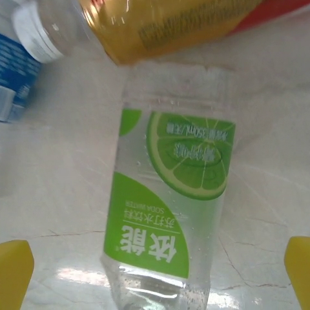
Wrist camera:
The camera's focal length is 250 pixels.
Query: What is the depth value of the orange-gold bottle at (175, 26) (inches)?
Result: 4.8 inches
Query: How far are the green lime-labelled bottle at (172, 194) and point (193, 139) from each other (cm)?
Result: 2.5 centimetres
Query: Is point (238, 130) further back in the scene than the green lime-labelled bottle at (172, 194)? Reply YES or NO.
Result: YES
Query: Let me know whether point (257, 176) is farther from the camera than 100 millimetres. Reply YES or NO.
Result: YES
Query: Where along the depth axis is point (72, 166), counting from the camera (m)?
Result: 0.181 metres
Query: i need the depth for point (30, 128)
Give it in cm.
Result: 18.6 centimetres
